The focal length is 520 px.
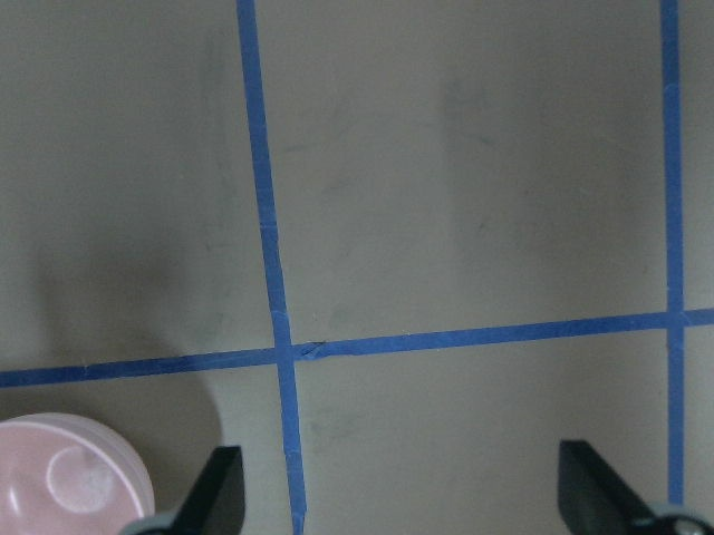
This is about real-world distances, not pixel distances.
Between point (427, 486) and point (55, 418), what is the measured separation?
0.718 ft

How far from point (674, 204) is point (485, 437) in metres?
0.177

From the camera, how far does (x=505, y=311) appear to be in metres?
0.307

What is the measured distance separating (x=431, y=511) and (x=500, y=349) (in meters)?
0.110

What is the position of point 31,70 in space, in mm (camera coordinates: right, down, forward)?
(-181, -110, 286)

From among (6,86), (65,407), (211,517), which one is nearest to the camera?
(211,517)

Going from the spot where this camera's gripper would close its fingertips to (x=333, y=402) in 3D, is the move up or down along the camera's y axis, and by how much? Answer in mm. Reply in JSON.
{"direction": "down", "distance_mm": 23}

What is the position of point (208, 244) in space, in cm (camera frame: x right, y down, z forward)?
(-8.7, -1.4, 30.0)

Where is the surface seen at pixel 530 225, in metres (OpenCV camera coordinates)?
(0.100, -0.025, 0.302)

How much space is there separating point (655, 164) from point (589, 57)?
72 millimetres

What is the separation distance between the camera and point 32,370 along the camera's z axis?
307mm

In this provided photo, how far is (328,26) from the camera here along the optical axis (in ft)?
0.938

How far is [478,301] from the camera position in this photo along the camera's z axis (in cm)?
30.7

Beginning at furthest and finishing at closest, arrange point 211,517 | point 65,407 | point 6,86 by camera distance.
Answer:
point 65,407 > point 6,86 > point 211,517

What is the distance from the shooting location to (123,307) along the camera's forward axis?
303 mm

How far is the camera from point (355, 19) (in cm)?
28.6

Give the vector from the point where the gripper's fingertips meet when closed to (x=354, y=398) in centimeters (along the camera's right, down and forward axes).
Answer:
(-1.5, 2.0, 15.2)

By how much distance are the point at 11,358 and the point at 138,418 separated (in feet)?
0.271

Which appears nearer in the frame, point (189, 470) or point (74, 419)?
point (74, 419)

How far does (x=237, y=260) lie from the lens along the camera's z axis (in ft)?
0.988

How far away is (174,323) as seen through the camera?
0.305 m

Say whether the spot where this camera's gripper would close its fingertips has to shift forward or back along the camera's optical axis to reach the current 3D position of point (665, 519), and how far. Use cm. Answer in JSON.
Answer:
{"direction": "back", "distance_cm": 5.6}

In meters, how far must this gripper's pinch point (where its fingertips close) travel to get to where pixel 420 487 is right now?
0.178

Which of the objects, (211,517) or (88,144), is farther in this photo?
(88,144)

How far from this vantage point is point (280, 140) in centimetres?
29.3

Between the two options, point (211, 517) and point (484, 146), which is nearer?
point (211, 517)

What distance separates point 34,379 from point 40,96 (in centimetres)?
16.5
